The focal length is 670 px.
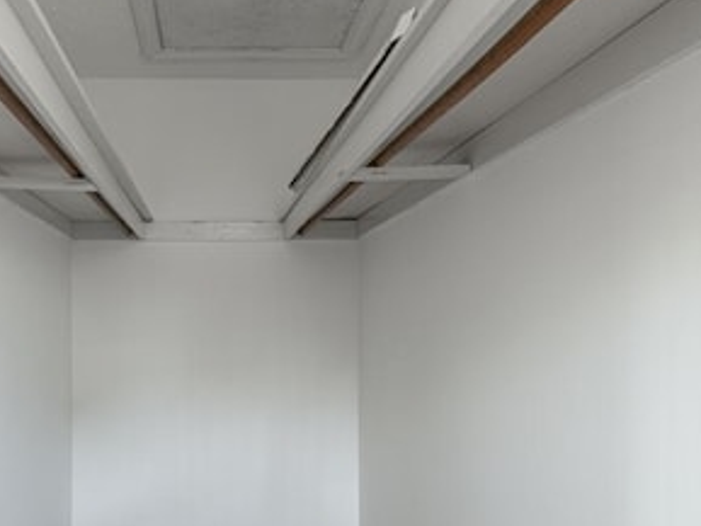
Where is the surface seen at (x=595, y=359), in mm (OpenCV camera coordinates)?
(493, 213, 1521)

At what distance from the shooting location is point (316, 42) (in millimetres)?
2937

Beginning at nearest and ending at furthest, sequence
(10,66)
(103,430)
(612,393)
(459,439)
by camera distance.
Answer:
(10,66) < (612,393) < (459,439) < (103,430)

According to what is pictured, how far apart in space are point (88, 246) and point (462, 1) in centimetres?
265

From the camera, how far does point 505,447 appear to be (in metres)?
1.89

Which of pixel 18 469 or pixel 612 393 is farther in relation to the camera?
pixel 18 469

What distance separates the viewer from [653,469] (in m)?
1.32

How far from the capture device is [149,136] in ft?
11.0

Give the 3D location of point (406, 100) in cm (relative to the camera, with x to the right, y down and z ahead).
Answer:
(10, -33, 147)

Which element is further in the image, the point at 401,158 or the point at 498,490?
the point at 401,158

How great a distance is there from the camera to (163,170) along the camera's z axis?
3.36 metres

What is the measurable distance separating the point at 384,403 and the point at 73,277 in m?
1.70

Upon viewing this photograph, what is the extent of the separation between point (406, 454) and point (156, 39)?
202 cm

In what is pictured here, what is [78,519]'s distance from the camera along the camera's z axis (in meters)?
3.15

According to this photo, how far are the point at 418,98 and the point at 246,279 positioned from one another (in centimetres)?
223

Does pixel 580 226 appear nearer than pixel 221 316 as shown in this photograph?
Yes

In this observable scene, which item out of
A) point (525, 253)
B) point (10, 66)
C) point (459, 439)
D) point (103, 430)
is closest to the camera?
point (10, 66)

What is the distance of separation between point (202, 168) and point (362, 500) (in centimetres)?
191

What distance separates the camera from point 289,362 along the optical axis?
351 centimetres

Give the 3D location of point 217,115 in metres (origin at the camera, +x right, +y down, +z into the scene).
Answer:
(-0.71, -0.75, 3.44)

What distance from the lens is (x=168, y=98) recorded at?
11.1ft

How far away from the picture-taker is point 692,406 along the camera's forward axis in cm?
124

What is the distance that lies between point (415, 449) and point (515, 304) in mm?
979
